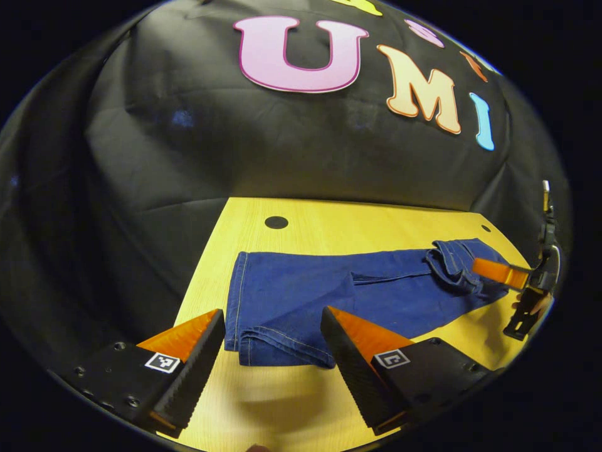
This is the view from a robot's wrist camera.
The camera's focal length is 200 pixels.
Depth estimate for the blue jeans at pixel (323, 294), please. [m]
Approximately 0.28 meters

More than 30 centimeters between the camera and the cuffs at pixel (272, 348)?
No

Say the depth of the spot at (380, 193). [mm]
Approximately 590 millimeters

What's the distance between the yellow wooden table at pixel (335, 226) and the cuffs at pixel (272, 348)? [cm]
Approximately 35 centimeters

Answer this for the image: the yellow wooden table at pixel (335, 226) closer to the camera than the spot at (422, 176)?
Yes

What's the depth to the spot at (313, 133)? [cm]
Approximately 44 centimeters

